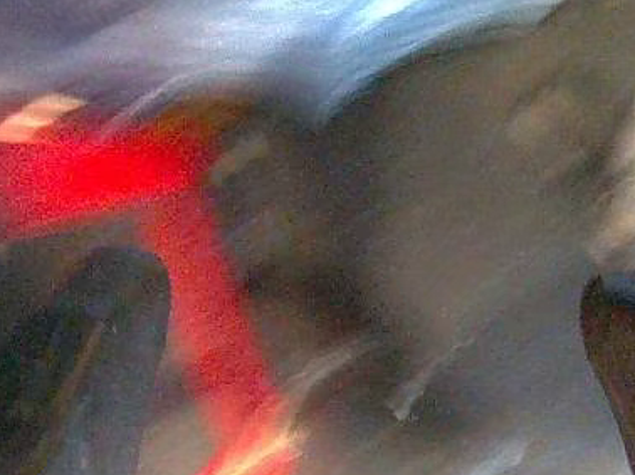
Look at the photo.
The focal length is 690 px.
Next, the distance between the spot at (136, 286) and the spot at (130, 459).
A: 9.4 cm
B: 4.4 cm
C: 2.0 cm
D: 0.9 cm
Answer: C
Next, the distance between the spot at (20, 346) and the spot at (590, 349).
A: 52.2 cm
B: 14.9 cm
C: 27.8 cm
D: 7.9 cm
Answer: D
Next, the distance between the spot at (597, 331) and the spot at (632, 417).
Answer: 1.4 cm
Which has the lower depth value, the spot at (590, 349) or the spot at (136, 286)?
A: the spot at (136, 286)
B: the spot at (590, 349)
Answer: A
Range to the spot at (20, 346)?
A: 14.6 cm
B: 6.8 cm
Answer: B
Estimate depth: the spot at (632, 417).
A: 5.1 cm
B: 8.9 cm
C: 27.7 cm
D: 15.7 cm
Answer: B
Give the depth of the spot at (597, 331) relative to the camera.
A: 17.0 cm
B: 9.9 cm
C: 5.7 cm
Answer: B
